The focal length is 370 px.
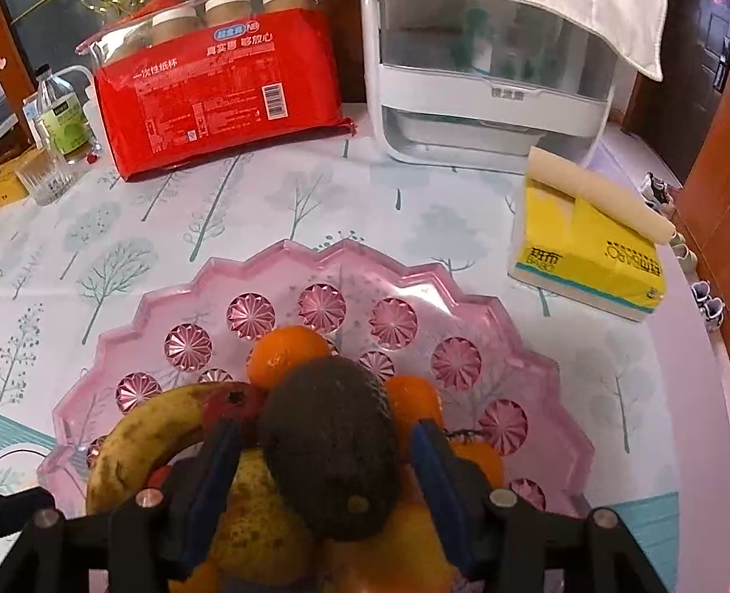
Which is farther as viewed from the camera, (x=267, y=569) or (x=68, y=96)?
(x=68, y=96)

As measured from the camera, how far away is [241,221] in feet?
1.088

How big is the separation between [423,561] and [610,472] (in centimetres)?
16.9

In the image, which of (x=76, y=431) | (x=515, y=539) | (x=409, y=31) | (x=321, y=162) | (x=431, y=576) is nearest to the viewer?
(x=515, y=539)

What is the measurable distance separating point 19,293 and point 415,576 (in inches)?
18.70

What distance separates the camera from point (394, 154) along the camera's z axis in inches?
14.75

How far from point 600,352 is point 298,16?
437 mm

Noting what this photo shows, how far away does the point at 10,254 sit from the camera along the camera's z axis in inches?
13.25

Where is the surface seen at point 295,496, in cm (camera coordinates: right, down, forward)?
(-2.3, 6.9, 11.3)

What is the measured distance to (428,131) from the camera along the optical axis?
1.159ft

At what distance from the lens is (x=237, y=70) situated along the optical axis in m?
0.336

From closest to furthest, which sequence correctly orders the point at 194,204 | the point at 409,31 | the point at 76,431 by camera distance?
the point at 76,431
the point at 409,31
the point at 194,204

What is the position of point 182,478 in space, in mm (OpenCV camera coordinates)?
(-46, 46, 78)

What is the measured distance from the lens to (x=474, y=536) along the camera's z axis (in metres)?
0.066

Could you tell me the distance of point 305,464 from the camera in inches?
4.46

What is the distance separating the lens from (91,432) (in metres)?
0.153

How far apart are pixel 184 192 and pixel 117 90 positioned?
0.161 meters

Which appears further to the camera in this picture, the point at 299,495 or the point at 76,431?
the point at 76,431

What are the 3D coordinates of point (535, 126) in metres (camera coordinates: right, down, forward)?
(0.167, -0.165, 0.305)

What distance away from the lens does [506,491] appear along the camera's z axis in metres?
0.077

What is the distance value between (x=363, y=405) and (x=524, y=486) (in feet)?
0.327

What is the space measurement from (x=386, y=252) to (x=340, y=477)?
21.9 centimetres

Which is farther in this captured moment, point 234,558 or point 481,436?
point 481,436
